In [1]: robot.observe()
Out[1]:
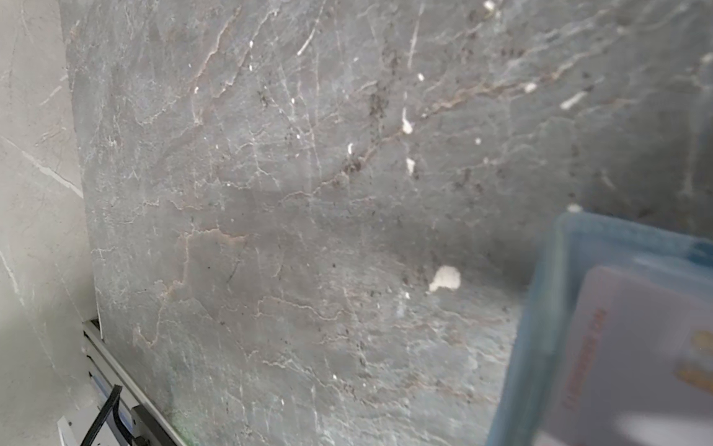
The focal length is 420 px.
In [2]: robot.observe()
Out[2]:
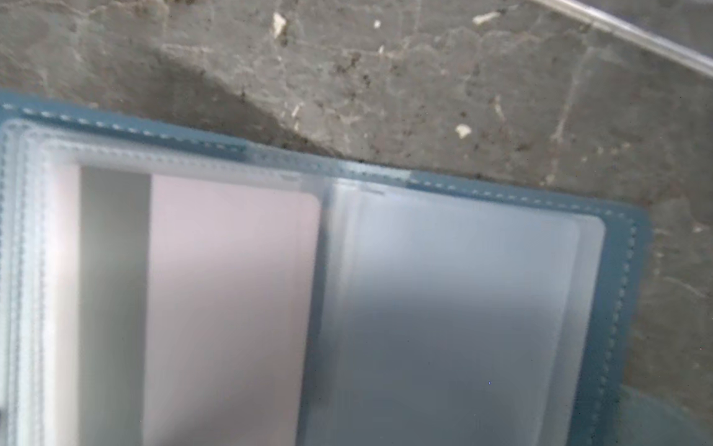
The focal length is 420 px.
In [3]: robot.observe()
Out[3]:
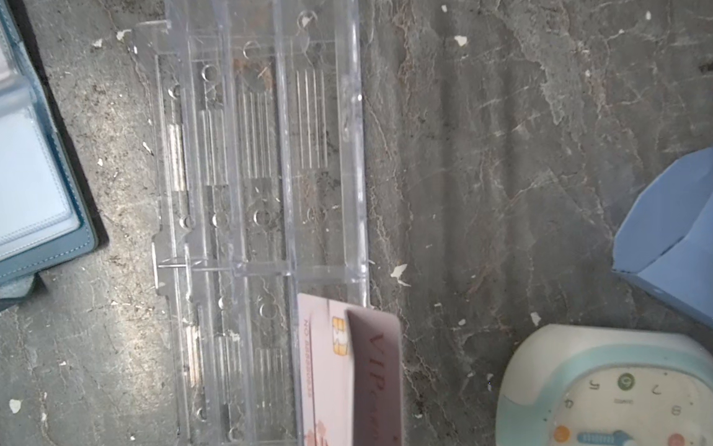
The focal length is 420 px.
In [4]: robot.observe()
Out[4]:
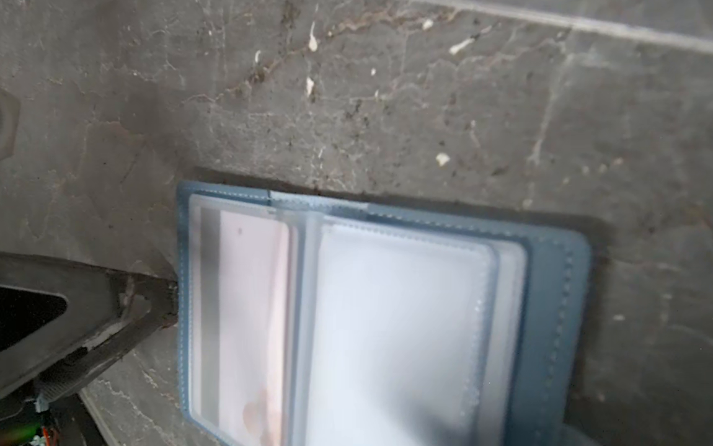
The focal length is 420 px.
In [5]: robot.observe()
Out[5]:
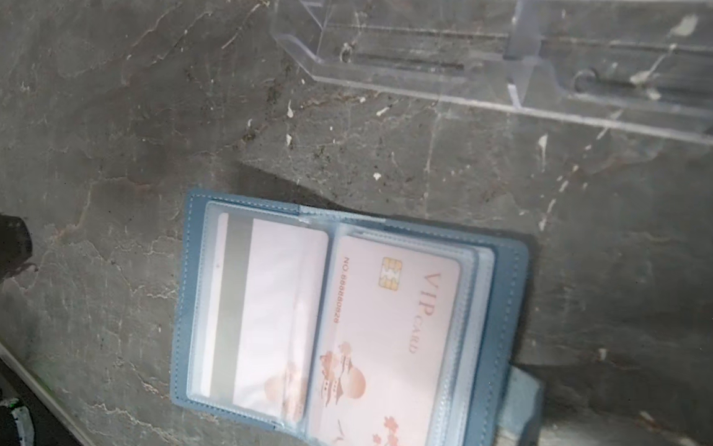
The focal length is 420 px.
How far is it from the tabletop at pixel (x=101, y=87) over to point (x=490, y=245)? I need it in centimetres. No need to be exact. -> 30 cm
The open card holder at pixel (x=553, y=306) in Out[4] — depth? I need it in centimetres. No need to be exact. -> 9 cm
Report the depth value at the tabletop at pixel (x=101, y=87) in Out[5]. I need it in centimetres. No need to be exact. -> 32 cm
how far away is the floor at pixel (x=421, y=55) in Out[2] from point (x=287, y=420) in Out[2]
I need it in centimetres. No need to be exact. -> 9 cm
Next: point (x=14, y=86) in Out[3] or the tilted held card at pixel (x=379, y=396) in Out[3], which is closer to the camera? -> the tilted held card at pixel (x=379, y=396) in Out[3]
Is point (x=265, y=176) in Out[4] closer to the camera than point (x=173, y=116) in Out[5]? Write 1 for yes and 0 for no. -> 1
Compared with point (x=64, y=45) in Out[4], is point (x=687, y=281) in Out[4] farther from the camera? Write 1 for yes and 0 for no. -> 0
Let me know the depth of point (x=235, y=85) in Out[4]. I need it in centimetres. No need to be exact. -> 17 cm
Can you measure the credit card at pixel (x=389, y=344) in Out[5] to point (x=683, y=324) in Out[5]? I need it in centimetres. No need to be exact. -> 10 cm
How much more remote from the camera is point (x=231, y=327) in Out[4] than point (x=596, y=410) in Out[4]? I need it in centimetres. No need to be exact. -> 7 cm
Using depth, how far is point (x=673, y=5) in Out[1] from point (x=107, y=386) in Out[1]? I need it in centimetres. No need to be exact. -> 61 cm
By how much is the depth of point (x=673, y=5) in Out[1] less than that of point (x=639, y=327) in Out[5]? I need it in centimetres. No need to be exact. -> 3 cm
